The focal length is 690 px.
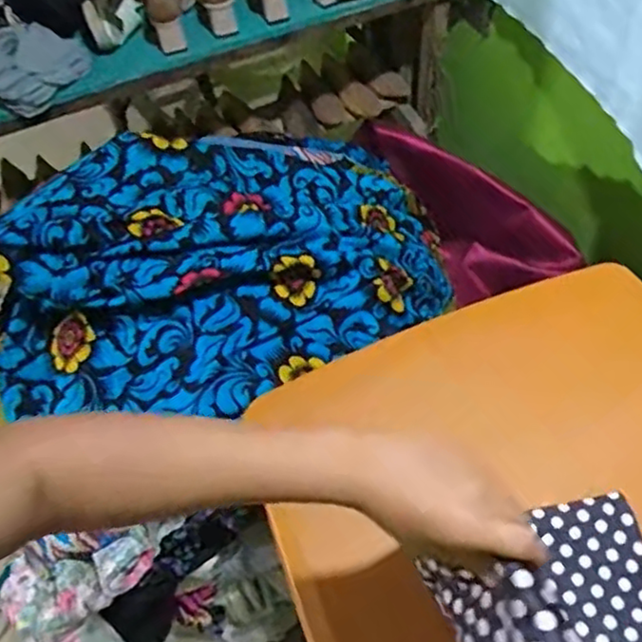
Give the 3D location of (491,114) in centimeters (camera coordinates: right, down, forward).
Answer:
(40.0, -48.4, 157.1)

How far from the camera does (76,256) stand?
82.6 cm

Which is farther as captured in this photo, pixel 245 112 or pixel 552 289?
pixel 245 112

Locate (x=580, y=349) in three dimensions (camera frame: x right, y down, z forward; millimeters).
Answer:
(283, 31, 742)

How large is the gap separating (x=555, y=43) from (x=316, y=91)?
70.5 centimetres

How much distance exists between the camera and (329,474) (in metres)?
0.413

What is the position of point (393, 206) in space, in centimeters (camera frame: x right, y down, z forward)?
(11.3, -17.8, 105.3)

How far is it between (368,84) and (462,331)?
1.174 m

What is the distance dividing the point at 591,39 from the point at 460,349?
2.167ft

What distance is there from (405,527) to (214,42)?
1120 mm

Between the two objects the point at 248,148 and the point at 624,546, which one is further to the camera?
the point at 248,148

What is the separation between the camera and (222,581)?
0.846 m

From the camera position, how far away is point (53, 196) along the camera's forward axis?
89.7 cm

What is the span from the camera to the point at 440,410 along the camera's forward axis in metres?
0.743

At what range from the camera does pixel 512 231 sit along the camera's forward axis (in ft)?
4.428

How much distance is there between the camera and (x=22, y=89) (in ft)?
3.838

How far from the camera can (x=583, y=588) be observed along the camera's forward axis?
0.586 metres

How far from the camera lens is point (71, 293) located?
81.2 centimetres

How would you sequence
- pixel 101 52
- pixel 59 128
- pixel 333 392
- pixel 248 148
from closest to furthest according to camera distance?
pixel 333 392
pixel 248 148
pixel 101 52
pixel 59 128

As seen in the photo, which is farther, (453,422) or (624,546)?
(453,422)

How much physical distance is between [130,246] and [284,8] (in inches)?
26.18

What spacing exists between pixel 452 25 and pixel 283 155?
2.382 feet

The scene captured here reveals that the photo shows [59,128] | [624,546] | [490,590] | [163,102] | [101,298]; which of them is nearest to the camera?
[490,590]
